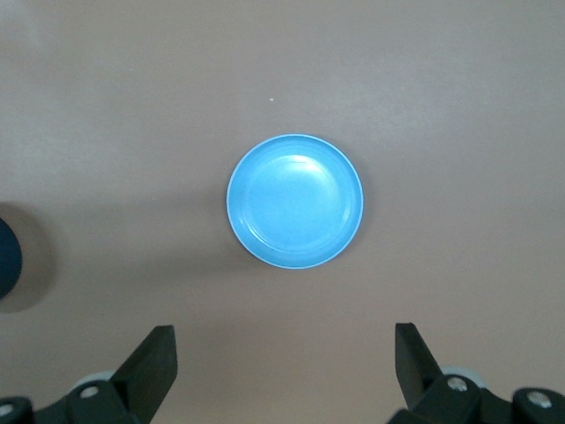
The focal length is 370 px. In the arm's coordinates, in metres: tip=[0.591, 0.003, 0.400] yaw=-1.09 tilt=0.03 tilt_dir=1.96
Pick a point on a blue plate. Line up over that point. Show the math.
Blue plate: at (294, 193)
Spot straight below the gripper: (307, 204)
Error right in the image ~ -0.019 m
Error up in the image ~ 0.017 m
Image right, in the arm's axes = (cos(yaw), sin(yaw)) = (cos(-1.09), sin(-1.09)) = (0.462, -0.887)
Image up, in the arm's axes = (-sin(yaw), cos(yaw)) = (0.887, 0.462)
Move = error right * image right + error up * image up = -0.019 * (0.462, -0.887) + 0.017 * (0.887, 0.462) = (0.006, 0.025) m
New position = tip + move = (0.591, 0.003) + (0.006, 0.025) = (0.597, 0.028) m
Length of the move = sqrt(0.006**2 + 0.025**2) = 0.026 m
Already lined up (within 0.02 m)? 0.026 >= 0.02, so no
